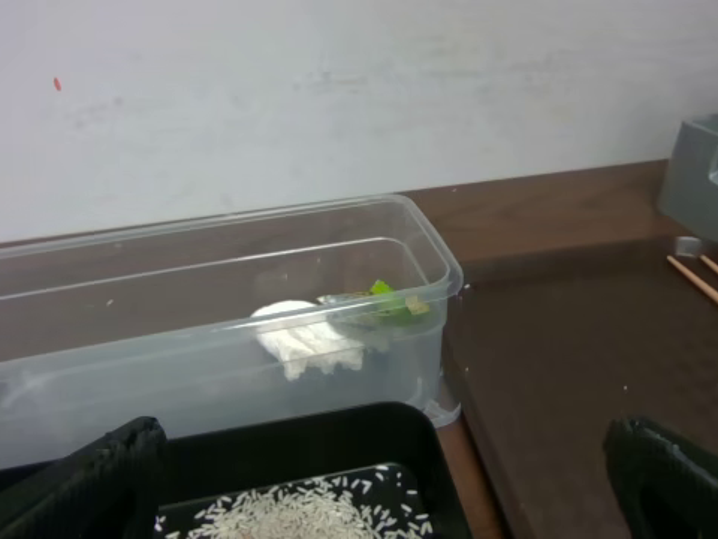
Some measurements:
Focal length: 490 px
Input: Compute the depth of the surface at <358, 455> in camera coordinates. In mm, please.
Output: I'd say 274 mm.
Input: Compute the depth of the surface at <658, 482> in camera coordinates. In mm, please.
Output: I'd say 73 mm.
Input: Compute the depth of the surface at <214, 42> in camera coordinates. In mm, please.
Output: I'd say 511 mm.
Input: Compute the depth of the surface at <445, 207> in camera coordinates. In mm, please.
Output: I'd say 572 mm.
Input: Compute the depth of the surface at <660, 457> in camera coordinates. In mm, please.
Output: I'd say 73 mm.
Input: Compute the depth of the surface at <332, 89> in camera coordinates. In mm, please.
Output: I'd say 549 mm.
